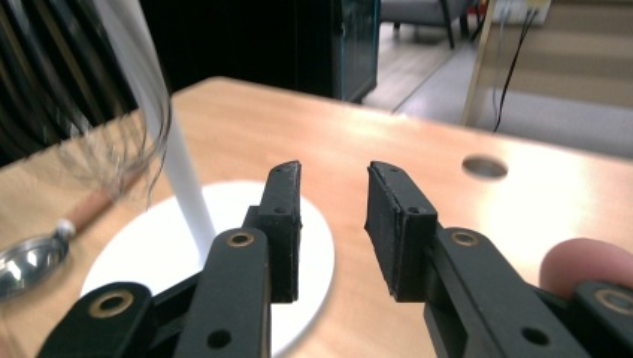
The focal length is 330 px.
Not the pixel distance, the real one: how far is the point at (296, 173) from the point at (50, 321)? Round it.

28cm

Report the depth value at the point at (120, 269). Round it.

27cm

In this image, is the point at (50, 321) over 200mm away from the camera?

yes

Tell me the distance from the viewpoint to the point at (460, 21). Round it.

313cm

